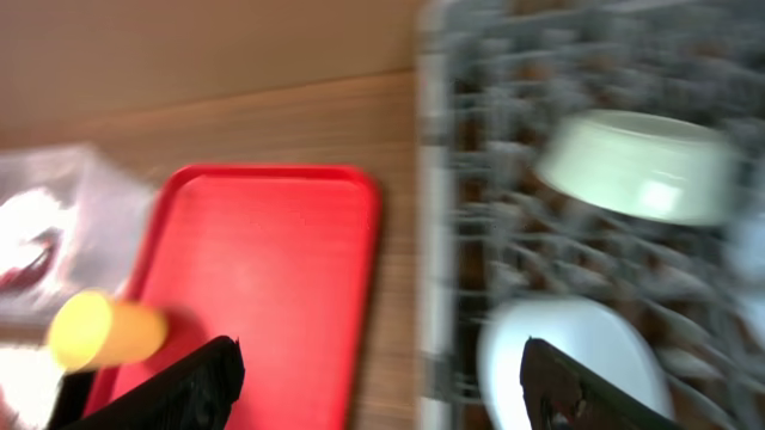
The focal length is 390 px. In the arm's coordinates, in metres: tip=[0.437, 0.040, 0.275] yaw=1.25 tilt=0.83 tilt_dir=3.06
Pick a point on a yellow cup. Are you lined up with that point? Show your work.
Yellow cup: at (108, 332)
Spot straight below the gripper: (449, 363)
Offset right in the image ≈ -0.321 m
Offset up in the image ≈ 0.025 m
Image right, in the arm's axes = (cos(yaw), sin(yaw)) = (cos(1.25), sin(1.25)) = (0.315, 0.949)
Image up, in the arm's axes = (-sin(yaw), cos(yaw)) = (-0.949, 0.315)
Move = offset right × image right + offset up × image up = -0.321 × (0.315, 0.949) + 0.025 × (-0.949, 0.315) = (-0.125, -0.297) m
Target = tip + move = (0.437, 0.040) + (-0.125, -0.297) = (0.312, -0.257) m
Distance to move = √((-0.125)² + (-0.297)²) = 0.322 m
Lined up (within 0.02 m)? 0.322 ≥ 0.02, so no
